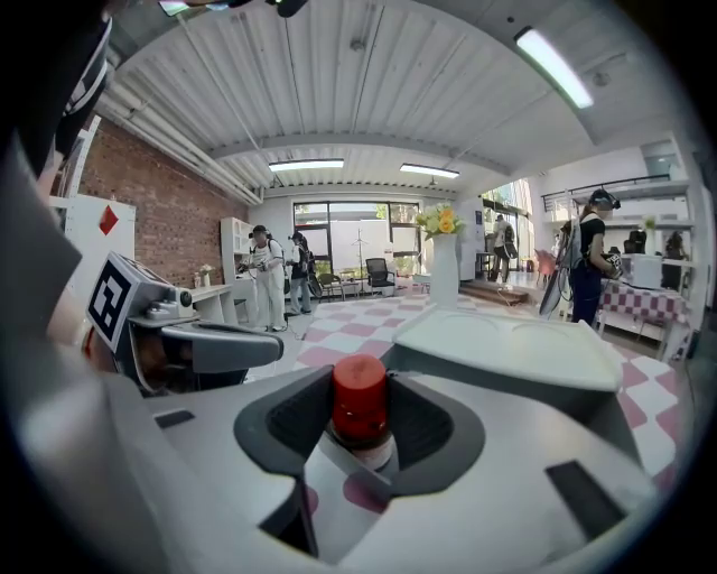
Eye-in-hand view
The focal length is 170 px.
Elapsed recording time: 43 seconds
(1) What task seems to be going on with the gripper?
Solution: Gripping a small red-topped object
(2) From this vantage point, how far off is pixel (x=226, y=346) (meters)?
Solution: Approx. 0.11 m.
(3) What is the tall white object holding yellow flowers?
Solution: It is a vase.
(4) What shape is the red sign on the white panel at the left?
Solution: It is a diamond shape.
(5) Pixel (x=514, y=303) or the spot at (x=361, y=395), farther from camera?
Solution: Pixel (x=514, y=303).
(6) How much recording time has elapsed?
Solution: 43 seconds
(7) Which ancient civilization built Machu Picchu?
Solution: The Inca
